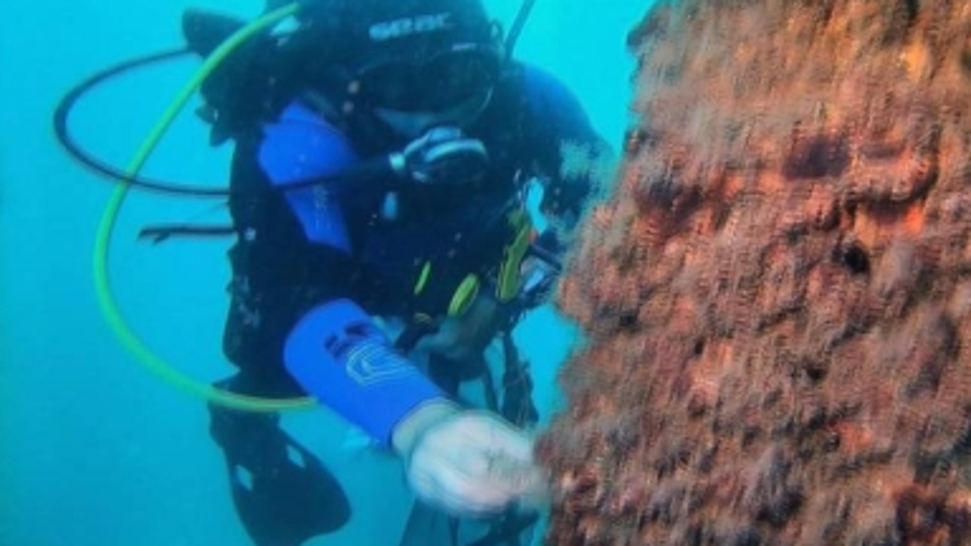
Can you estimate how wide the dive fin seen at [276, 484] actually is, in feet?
roughly 0.6ft
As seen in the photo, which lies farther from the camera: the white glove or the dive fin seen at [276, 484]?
the dive fin
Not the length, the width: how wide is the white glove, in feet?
roughly 0.4ft
